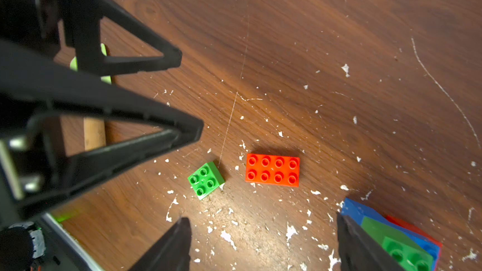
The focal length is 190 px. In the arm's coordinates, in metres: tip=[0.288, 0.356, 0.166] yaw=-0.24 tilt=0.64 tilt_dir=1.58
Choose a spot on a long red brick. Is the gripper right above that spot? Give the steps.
Long red brick: at (272, 170)
Going straight down, the gripper lands at: (277, 186)
Error right in the picture ≈ -0.006 m
Error up in the picture ≈ 0.017 m
Picture right, in the arm's axes = (cos(yaw), sin(yaw)) = (cos(-0.24), sin(-0.24)) = (0.971, -0.238)
Picture up, in the arm's axes = (-sin(yaw), cos(yaw)) = (0.238, 0.971)
Move = error right * picture right + error up * picture up = -0.006 * (0.971, -0.238) + 0.017 * (0.238, 0.971) = (-0.002, 0.018) m
Target = tip + move = (0.288, 0.356) + (-0.002, 0.018) = (0.286, 0.374) m
Distance to move = sqrt((-0.002)^2 + 0.018^2) = 0.018 m
Lined up (within 0.02 m)? 0.018 < 0.02, so yes
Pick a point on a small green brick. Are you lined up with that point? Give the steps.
Small green brick: at (206, 180)
Going straight down, the gripper lands at: (277, 186)
Error right in the picture ≈ -0.089 m
Error up in the picture ≈ 0.004 m
Picture right, in the arm's axes = (cos(yaw), sin(yaw)) = (cos(-0.24), sin(-0.24)) = (0.971, -0.238)
Picture up, in the arm's axes = (-sin(yaw), cos(yaw)) = (0.238, 0.971)
Move = error right * picture right + error up * picture up = -0.089 * (0.971, -0.238) + 0.004 * (0.238, 0.971) = (-0.085, 0.025) m
Target = tip + move = (0.288, 0.356) + (-0.085, 0.025) = (0.203, 0.381) m
Distance to move = sqrt((-0.085)^2 + 0.025^2) = 0.089 m
Lined up (within 0.02 m)? 0.089 >= 0.02, so no
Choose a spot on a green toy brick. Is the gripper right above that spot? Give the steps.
Green toy brick: at (401, 246)
Going straight down, the gripper lands at: (277, 186)
Error right in the picture ≈ 0.089 m
Error up in the picture ≈ -0.022 m
Picture right, in the arm's axes = (cos(yaw), sin(yaw)) = (cos(-0.24), sin(-0.24)) = (0.971, -0.238)
Picture up, in the arm's axes = (-sin(yaw), cos(yaw)) = (0.238, 0.971)
Move = error right * picture right + error up * picture up = 0.089 * (0.971, -0.238) + (-0.022) * (0.238, 0.971) = (0.081, -0.043) m
Target = tip + move = (0.288, 0.356) + (0.081, -0.043) = (0.369, 0.313) m
Distance to move = sqrt(0.081^2 + (-0.043)^2) = 0.092 m
Lined up (within 0.02 m)? 0.092 >= 0.02, so no
